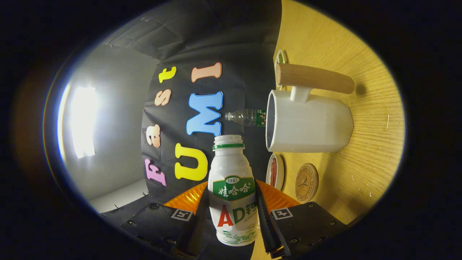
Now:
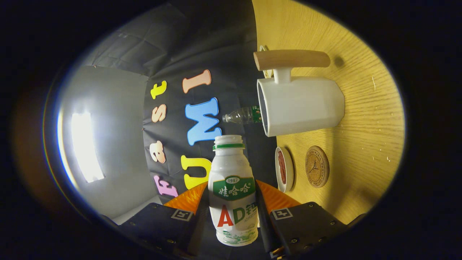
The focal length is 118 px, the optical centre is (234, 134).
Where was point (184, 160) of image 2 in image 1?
[178, 148]
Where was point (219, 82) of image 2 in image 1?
[228, 77]
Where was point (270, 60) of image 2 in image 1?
[292, 77]
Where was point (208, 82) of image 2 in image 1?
[217, 75]
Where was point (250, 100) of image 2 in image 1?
[255, 102]
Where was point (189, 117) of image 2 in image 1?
[191, 107]
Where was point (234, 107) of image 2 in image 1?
[238, 104]
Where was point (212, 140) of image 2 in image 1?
[210, 134]
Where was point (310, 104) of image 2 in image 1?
[319, 128]
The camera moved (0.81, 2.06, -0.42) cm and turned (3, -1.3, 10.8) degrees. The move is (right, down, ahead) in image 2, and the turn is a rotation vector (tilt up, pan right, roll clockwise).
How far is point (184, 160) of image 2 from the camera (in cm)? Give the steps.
Match in image 1: (178, 148)
Lens distortion: too large to triangulate
Depth ≈ 88.1 cm
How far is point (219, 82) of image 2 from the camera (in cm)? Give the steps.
Match in image 1: (228, 77)
Lens distortion: too large to triangulate
Depth ≈ 81.5 cm
